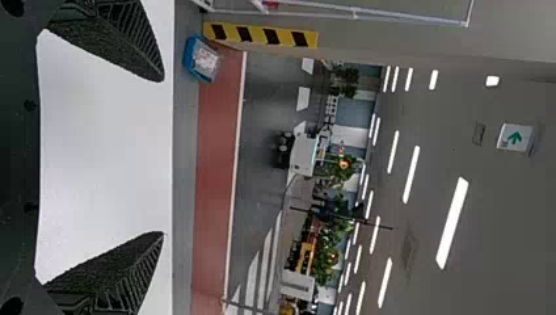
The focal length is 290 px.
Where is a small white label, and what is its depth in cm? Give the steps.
Pixel: (516, 134)
Endpoints: (513, 149), (516, 125)
Apparent span = √((516 - 513)² + (149 - 125)²) = 24 px
Physical span ≈ 21.6 cm
Distance from the camera = focal length × physical span / apparent span = 290 × 21.6 / 24 = 261.0 cm
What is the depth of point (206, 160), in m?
2.432
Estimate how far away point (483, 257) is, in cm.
295.1
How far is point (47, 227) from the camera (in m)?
0.249
